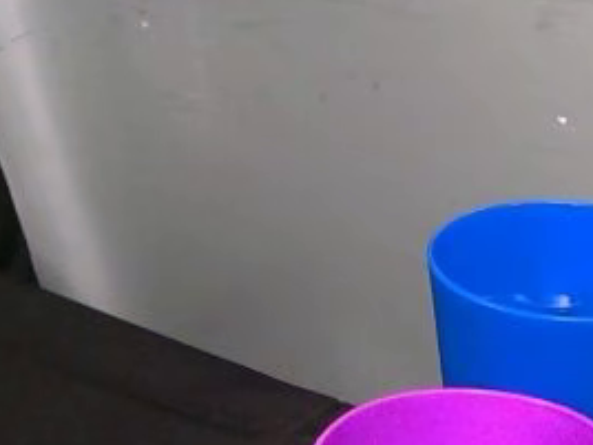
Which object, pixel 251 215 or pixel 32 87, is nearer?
pixel 251 215

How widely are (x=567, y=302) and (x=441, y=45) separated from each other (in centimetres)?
41.1

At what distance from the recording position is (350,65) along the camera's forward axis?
27.40 inches

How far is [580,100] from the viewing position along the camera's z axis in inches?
23.07

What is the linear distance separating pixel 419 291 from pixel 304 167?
0.489ft

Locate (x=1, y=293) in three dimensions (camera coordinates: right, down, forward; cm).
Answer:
(-17.6, 4.3, 54.9)

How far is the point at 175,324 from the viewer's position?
1.02 m

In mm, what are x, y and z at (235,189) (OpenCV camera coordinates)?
(-56, -32, 846)

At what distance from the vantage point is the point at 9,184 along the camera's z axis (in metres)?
0.99

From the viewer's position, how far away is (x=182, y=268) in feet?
3.15

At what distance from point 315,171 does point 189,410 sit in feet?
1.22

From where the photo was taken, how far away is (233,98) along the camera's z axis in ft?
2.60

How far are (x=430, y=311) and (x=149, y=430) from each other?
38.8 centimetres

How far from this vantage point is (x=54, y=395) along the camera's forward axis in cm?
45.7

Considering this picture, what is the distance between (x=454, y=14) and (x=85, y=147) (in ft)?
1.59

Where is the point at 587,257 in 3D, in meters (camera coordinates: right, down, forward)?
(0.086, 0.011, 0.251)

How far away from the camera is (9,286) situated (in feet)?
1.82

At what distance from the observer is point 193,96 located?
82.0cm

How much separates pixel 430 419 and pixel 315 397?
0.30m
